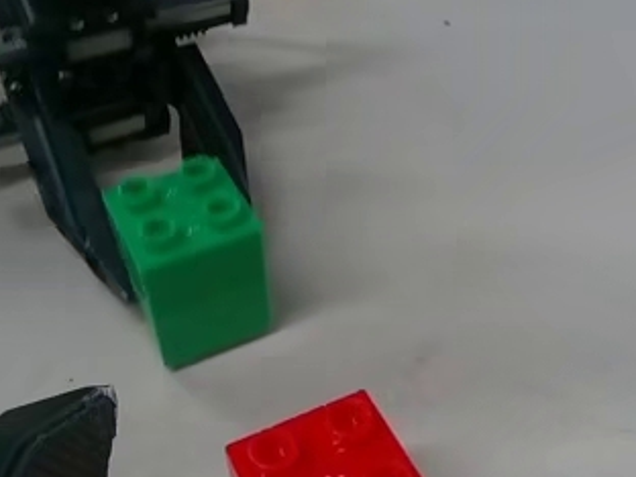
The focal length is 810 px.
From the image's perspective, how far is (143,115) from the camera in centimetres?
26.3

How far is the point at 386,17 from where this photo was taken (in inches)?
13.25

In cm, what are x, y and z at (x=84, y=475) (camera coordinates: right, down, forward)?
(-2.6, 2.6, 8.7)

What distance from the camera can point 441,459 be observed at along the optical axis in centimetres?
18.6

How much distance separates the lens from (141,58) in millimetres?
251

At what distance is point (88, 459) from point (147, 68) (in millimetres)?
186

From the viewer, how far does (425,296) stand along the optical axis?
8.88 inches

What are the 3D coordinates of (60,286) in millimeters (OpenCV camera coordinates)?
(-75, 14, 234)

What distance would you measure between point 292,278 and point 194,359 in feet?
0.13

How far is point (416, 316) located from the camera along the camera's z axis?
0.724 ft

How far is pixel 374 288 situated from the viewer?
0.751 ft

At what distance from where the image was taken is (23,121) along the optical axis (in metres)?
0.24

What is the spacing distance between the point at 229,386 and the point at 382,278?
2.19 inches

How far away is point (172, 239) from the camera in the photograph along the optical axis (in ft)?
0.63

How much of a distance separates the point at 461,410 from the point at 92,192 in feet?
0.38

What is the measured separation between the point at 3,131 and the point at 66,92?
0.102 ft

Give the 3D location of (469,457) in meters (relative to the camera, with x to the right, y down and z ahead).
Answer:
(0.036, 0.052, 0.187)
